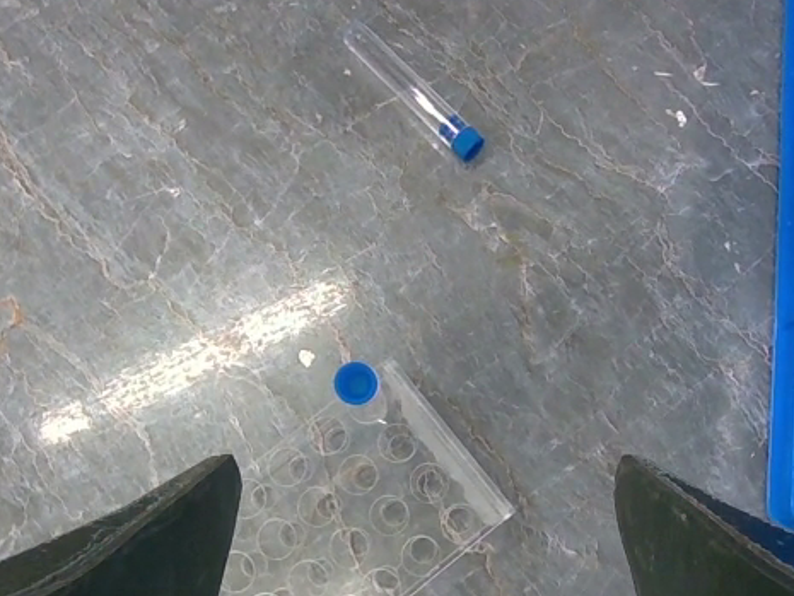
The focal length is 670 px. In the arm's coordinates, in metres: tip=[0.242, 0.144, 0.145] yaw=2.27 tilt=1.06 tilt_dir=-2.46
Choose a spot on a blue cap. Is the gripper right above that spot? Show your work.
Blue cap: at (362, 379)
Spot straight below the gripper: (421, 495)
Offset right in the image ≈ -0.018 m
Offset up in the image ≈ 0.032 m
Image right, in the arm's axes = (cos(yaw), sin(yaw)) = (cos(2.27), sin(2.27)) = (-0.644, 0.765)
Image up, in the arm's axes = (-sin(yaw), cos(yaw)) = (-0.765, -0.644)
Move = offset right × image right + offset up × image up = -0.018 × (-0.644, 0.765) + 0.032 × (-0.765, -0.644) = (-0.013, -0.034) m
Goal = tip + move = (0.242, 0.144) + (-0.013, -0.034) = (0.229, 0.110) m
Length of the move = √((-0.013)² + (-0.034)²) = 0.036 m
Lined up (within 0.02 m)? 0.036 ≥ 0.02, so no
